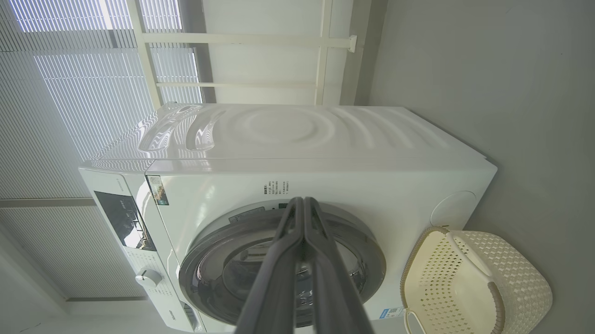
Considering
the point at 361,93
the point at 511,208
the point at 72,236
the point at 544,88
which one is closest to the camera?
the point at 544,88

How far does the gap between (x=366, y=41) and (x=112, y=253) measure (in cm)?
253.4

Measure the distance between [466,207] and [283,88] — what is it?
1.237 meters

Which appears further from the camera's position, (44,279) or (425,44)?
(44,279)

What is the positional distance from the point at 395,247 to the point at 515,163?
1.050ft

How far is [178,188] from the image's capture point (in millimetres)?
449

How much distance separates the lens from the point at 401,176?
0.474 m

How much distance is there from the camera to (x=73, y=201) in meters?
1.734

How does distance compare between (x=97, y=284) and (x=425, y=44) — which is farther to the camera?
(x=97, y=284)

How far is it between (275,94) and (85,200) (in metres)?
1.661

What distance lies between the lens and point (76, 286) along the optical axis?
2.154m

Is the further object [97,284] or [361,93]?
[97,284]

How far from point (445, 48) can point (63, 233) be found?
9.143ft

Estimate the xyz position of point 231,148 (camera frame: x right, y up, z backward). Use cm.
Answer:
(-14.6, 7.9, -51.3)

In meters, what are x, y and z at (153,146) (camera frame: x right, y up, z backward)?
(-0.326, 0.084, -0.520)

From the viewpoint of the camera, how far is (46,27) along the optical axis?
1.222 metres

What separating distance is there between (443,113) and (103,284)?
301.4 cm

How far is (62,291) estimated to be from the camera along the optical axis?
7.082 feet

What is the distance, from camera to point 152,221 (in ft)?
1.658

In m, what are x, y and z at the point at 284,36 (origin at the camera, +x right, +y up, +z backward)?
(-0.067, 0.805, -1.244)

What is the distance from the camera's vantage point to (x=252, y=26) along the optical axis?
49.79 inches

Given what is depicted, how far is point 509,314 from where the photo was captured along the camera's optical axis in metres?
0.362

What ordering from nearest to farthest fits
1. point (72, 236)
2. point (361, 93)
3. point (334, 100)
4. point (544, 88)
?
point (544, 88) → point (361, 93) → point (334, 100) → point (72, 236)
